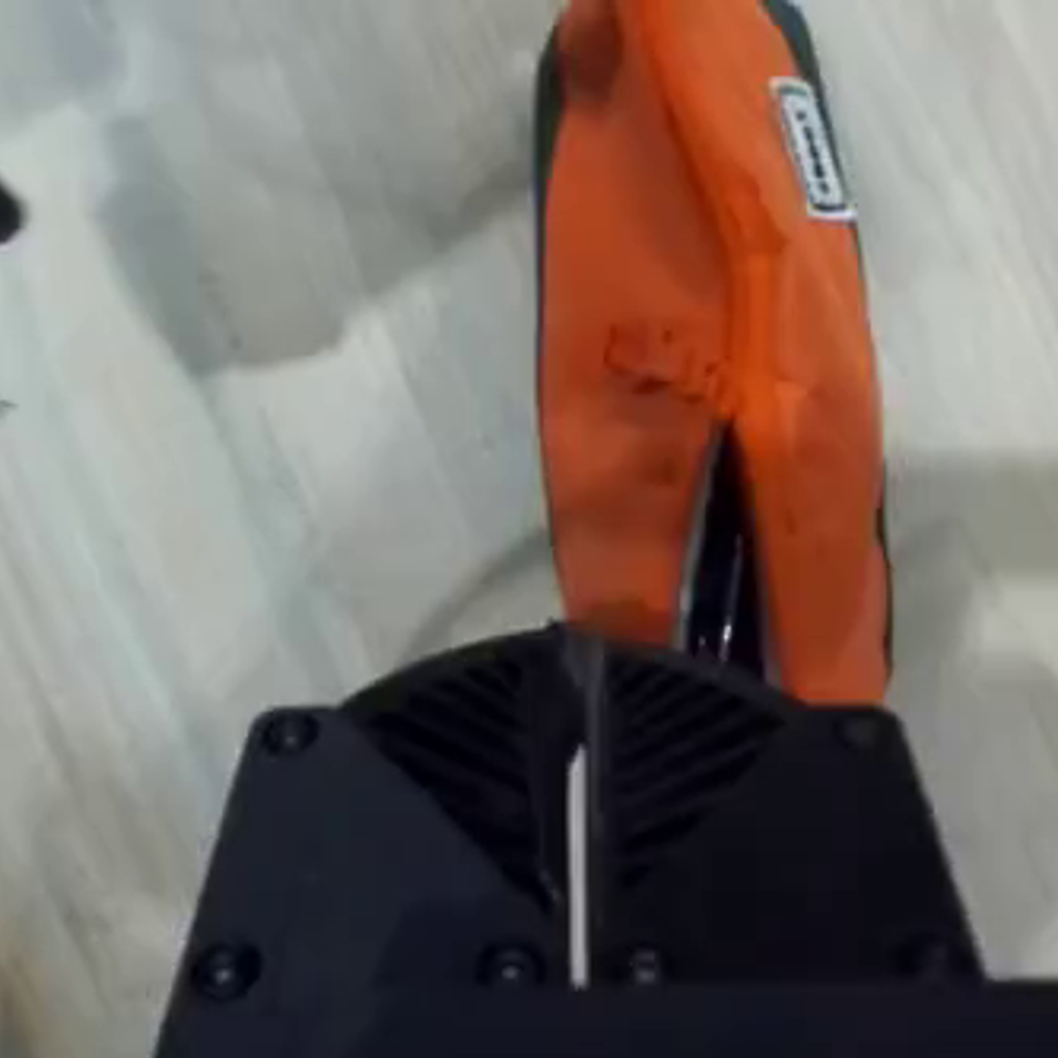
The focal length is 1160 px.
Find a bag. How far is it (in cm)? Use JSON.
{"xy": [697, 319], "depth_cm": 27.1}
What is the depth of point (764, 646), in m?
0.257
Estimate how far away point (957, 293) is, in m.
0.335
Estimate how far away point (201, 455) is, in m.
0.377
